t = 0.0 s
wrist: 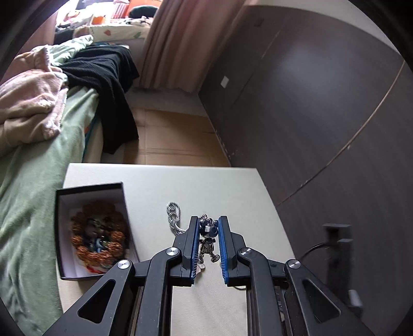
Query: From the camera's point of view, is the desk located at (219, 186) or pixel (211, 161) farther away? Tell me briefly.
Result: I'd go with pixel (211, 161).
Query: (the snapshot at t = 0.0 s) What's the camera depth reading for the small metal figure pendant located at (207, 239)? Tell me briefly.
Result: Depth: 11.6 centimetres.
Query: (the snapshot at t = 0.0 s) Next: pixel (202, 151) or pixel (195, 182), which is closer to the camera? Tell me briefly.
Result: pixel (195, 182)
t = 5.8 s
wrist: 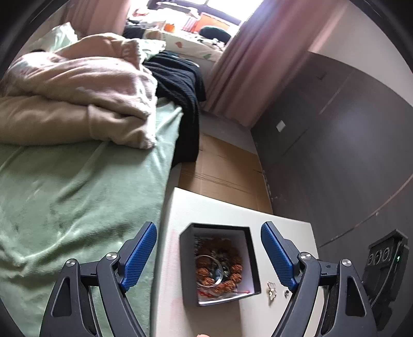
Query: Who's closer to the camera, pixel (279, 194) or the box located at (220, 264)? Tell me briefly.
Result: That would be the box located at (220, 264).
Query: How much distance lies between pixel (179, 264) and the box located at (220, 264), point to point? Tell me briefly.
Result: Around 6.3 centimetres, point to point.
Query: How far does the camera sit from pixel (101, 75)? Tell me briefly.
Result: The camera is 23.5 centimetres from pixel (101, 75).
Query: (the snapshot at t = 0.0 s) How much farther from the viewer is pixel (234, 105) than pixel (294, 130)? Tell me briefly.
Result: About 39.7 centimetres further away.
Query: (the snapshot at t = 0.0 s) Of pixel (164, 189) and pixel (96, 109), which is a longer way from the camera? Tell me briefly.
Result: It's pixel (96, 109).
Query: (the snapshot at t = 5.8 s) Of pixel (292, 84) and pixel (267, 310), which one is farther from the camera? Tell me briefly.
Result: Pixel (292, 84).
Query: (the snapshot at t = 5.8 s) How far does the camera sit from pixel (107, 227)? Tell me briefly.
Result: 19.5 centimetres.
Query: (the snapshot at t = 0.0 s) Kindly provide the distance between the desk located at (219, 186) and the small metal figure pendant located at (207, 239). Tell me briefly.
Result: ~21.5 centimetres
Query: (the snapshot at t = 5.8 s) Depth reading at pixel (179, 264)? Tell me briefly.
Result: 21.8 centimetres or so.
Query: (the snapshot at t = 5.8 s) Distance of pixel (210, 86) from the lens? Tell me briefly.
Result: Close to 126.6 centimetres.
